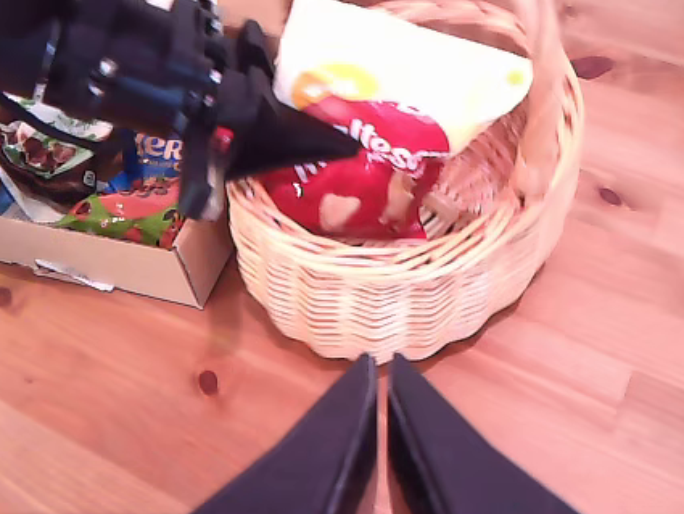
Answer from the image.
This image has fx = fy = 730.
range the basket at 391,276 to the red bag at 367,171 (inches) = 2.5
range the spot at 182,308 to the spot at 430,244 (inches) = 7.8
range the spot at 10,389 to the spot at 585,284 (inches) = 14.5
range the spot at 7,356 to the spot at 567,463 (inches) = 13.7
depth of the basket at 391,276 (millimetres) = 350
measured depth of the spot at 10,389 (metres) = 0.461
